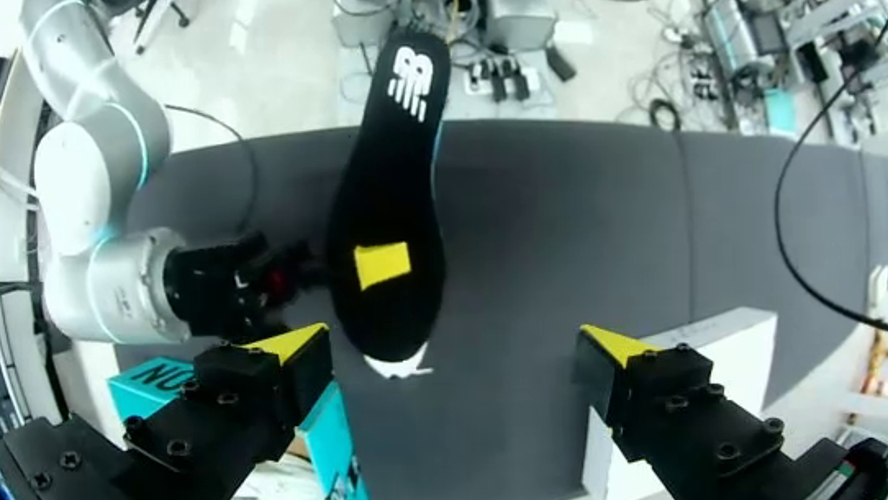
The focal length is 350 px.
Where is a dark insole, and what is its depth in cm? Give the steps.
Position in the image: (384, 199)
Edges: (336, 195), (432, 197)
Size in the image = √((432 − 336)² + (197 − 195)²) = 96 px
Physical size ≈ 6.9 cm
Depth = focal length × physical size ÷ size in the image = 350 × 6.9 ÷ 96 = 25.2 cm
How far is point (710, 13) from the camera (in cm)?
133.4
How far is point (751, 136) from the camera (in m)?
0.563
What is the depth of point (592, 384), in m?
0.087
